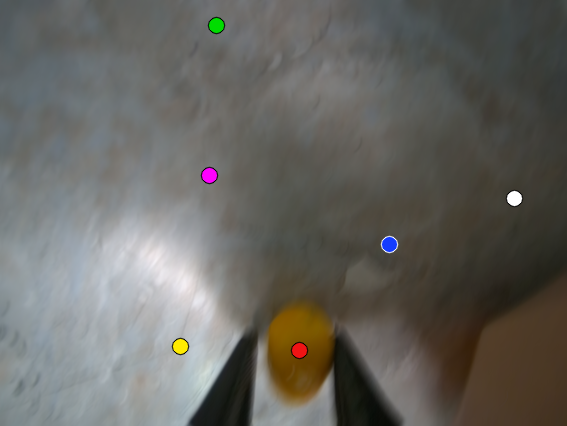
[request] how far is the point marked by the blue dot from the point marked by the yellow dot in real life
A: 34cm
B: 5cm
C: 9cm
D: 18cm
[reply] C
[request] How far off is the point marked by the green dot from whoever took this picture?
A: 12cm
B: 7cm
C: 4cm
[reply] B
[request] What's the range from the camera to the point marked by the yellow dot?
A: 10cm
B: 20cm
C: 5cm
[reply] A
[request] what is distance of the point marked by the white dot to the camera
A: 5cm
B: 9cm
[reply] B
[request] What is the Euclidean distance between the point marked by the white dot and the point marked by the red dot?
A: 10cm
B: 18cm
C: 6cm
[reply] A
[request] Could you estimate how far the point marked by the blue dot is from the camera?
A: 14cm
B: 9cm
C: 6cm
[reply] B
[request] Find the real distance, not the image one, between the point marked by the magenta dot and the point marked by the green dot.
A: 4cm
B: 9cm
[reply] A
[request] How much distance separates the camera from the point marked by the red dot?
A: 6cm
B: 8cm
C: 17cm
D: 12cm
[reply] B
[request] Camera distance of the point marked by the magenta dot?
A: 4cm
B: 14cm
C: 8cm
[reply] C
